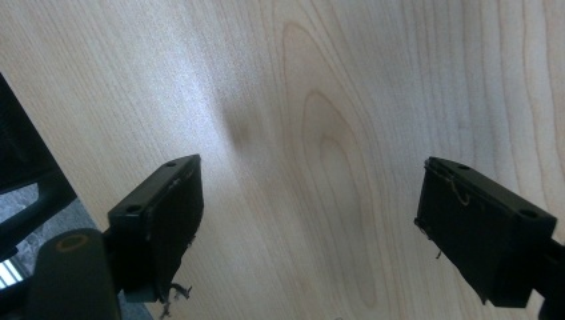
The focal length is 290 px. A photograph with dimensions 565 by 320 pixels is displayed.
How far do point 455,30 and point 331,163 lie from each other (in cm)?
7.4

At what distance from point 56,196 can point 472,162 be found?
429 mm

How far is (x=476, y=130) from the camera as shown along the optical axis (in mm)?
129

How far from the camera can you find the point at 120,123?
12.9 cm

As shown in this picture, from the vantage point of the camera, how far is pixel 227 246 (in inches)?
5.84

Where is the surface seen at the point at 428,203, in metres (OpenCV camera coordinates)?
(0.048, 0.014, 0.094)

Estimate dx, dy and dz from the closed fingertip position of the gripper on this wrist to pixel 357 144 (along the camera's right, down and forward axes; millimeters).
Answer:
(26, -16, 19)

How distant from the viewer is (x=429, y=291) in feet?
0.52

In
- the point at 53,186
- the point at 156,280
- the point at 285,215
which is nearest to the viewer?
the point at 156,280

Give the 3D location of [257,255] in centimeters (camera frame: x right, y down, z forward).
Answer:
(-1.2, 4.9, 15.0)

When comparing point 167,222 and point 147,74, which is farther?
point 147,74

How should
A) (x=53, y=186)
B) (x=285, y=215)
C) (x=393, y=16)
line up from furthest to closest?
1. (x=53, y=186)
2. (x=285, y=215)
3. (x=393, y=16)

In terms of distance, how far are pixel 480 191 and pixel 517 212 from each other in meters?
0.01

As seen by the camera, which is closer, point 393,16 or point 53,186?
point 393,16

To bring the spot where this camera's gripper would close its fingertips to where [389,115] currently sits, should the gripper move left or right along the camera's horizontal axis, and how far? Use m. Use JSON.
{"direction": "right", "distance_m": 0.039}

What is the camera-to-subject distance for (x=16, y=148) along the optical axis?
9.62 inches

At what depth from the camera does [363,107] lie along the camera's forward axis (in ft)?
0.41

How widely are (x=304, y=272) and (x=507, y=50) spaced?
0.450ft

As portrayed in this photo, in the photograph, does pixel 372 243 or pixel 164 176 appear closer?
pixel 164 176

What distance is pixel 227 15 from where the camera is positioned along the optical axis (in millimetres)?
115

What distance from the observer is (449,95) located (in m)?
0.12

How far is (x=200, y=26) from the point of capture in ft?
0.38

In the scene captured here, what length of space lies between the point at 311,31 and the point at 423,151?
2.88 inches

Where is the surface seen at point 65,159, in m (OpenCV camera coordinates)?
(-0.101, -0.001, 0.134)

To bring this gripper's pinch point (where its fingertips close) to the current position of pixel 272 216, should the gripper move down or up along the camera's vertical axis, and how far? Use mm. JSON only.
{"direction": "down", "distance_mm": 19}

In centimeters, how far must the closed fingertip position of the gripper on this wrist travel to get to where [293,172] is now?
2.4

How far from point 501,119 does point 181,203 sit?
137 mm
